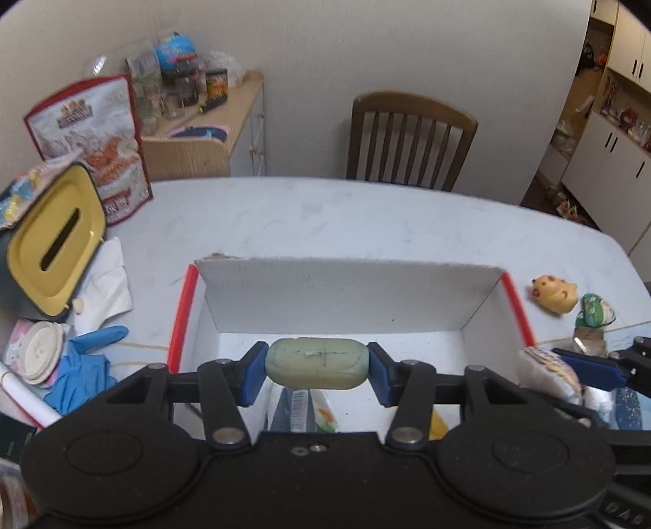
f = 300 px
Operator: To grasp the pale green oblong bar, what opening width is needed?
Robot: 22 mm.
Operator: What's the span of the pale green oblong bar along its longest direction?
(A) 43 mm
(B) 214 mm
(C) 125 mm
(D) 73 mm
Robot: (A) 43 mm
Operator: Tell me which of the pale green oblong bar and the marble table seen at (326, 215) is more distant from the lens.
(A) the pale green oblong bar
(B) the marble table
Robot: (B) the marble table
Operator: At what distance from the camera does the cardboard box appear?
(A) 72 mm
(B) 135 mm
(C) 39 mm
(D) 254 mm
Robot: (D) 254 mm
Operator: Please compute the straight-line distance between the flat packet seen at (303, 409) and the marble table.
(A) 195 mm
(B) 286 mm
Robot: (B) 286 mm
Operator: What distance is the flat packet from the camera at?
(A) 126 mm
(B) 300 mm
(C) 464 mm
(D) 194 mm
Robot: (D) 194 mm
